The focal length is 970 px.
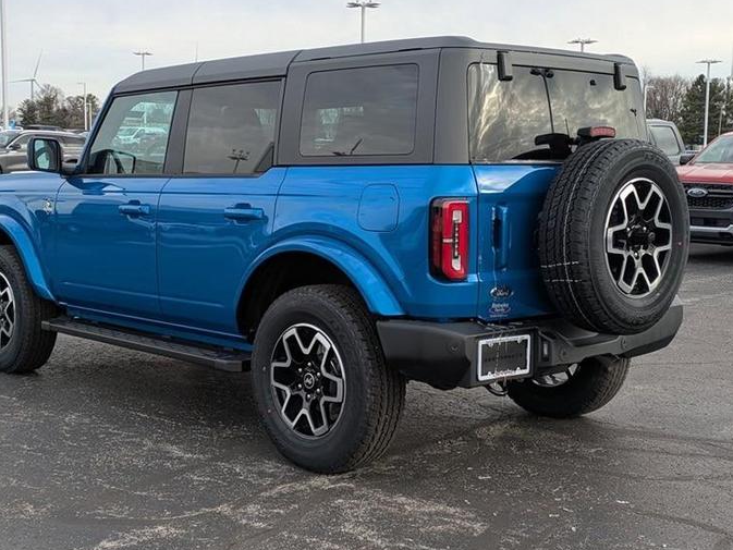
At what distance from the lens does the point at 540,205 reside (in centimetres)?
441

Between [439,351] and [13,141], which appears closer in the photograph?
[439,351]

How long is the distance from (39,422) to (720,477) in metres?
3.60

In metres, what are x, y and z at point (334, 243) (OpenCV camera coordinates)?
(-0.15, -0.15, 4.45)

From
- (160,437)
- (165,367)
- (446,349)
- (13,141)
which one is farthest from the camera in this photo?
(13,141)

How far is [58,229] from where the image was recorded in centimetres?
606

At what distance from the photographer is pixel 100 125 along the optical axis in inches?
238

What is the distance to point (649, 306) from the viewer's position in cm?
448

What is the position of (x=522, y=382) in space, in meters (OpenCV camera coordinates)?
(0.91, 0.63, 5.71)

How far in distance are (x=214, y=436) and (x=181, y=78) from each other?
205 centimetres

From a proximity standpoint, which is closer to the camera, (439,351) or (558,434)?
(439,351)

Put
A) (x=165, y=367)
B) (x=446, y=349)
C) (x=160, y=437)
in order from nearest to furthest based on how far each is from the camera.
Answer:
(x=446, y=349) → (x=160, y=437) → (x=165, y=367)

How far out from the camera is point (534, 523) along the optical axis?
13.3 ft

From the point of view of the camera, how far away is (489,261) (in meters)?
4.26

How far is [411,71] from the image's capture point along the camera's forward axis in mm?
4394

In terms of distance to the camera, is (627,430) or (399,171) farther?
(627,430)

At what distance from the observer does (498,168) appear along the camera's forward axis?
4.30 metres

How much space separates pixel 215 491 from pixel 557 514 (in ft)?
4.91

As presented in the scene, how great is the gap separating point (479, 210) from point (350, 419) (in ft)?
3.62

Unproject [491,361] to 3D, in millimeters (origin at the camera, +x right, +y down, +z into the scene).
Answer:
(538, 370, 4200)

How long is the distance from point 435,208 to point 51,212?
3.06 metres

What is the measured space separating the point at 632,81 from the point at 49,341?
407 centimetres

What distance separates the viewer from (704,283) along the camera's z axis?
11135mm
